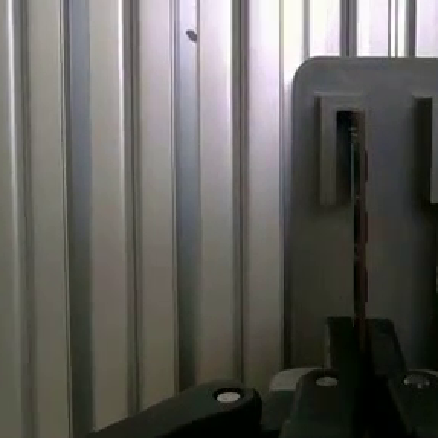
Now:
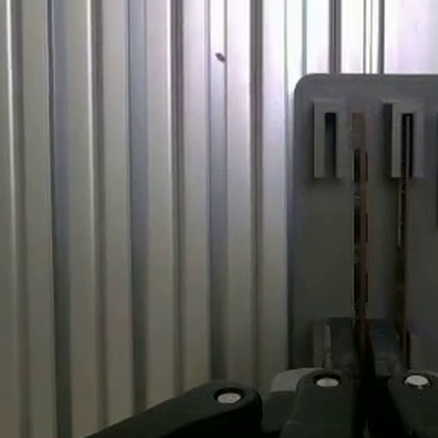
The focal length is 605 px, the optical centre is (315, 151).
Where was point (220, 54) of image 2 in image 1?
[191, 30]
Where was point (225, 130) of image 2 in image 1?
[197, 131]
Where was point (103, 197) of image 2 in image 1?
[28, 227]
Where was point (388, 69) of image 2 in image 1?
[421, 50]
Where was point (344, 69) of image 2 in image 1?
[361, 50]
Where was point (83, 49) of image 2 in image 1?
[0, 22]
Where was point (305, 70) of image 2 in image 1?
[308, 52]
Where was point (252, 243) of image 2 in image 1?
[235, 289]
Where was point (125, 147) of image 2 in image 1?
[60, 157]
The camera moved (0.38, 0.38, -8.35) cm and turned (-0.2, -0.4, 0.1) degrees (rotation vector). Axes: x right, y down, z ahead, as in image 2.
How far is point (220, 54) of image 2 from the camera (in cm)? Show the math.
Same point in image 1: (191, 30)
Lens distortion: small
With the camera's turn undone = (191, 30) rotated by (0.2, 0.4, -0.1) degrees = (195, 28)
Shift in y = 28 − 54 = -26 px
Pixels from centre = 28 − 151 = -123 px
Depth = (focal length × move down − pixels from centre × move ahead) ÷ shift = (605 × 0.38 − (-123) × (-8.35)) ÷ (-26) = (229.9 − 1027.05) ÷ (-26) = -797.15 ÷ (-26) = 30.7 cm
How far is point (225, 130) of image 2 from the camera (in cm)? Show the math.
Same point in image 1: (197, 131)
Lens distortion: small
With the camera's turn undone = (197, 131) rotated by (0.2, 0.4, -0.1) degrees = (201, 129)
Shift in x = 201 − 225 = -24 px
Pixels from centre = 201 − 315 = -114 px
Depth = (focal length × move right − pixels from centre × move ahead) ÷ shift = (605 × 0.38 − (-114) × (-8.35)) ÷ (-24) = (229.9 − 951.9) ÷ (-24) = -722 ÷ (-24) = 30.1 cm
